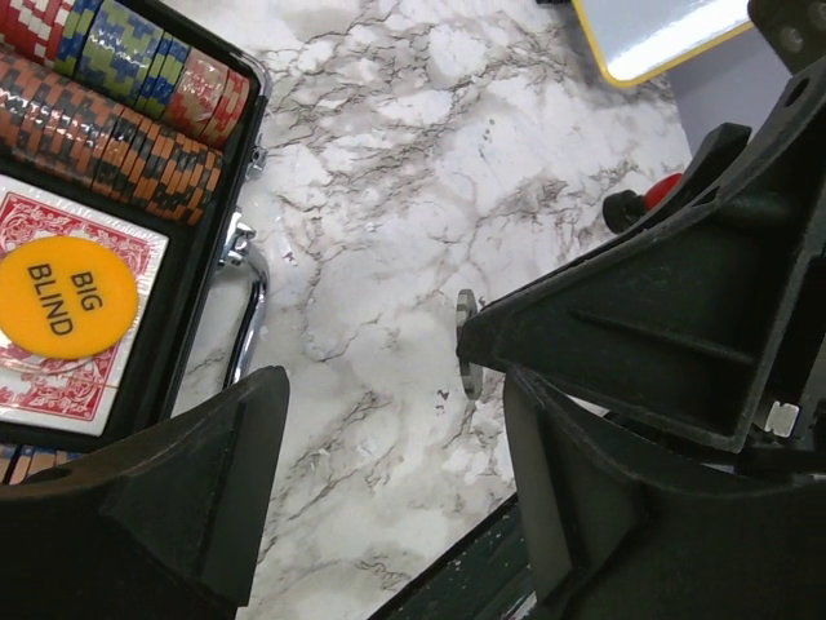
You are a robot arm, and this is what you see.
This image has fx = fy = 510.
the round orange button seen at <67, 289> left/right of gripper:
left
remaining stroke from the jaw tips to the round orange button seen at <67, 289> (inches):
2
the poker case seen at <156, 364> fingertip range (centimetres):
11
